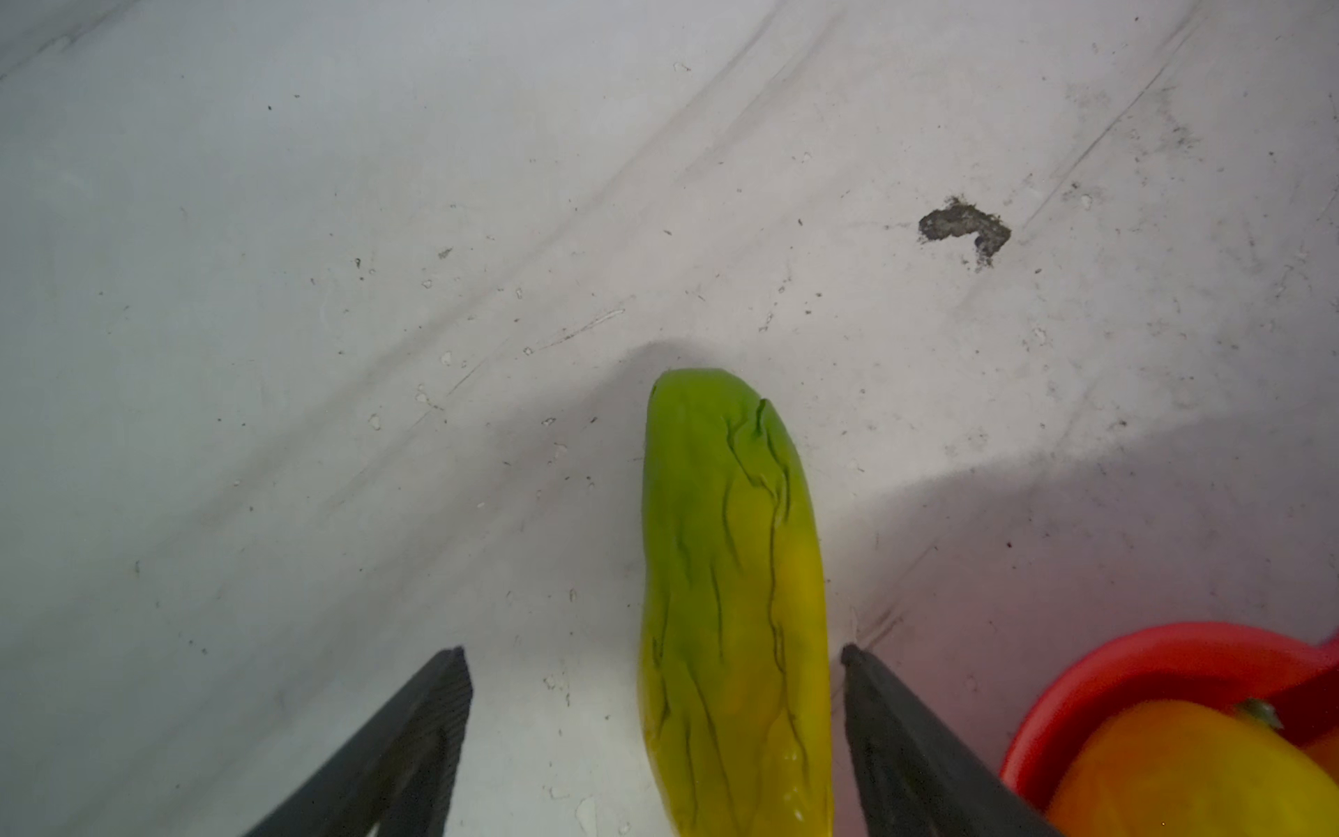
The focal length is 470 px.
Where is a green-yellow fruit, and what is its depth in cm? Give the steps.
Pixel: (736, 713)
Edges: (644, 606), (823, 601)
Apparent size = √((823 − 644)² + (606 − 601)²) = 179 px
Physical size ≈ 4.4 cm
Depth = focal length × physical size ÷ apparent size = 470 × 4.4 ÷ 179 = 11.6 cm
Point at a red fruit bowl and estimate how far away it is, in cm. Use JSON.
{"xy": [1215, 664], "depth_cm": 9.9}
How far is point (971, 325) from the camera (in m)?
0.165
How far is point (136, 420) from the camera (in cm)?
17.8
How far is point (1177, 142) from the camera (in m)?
0.174
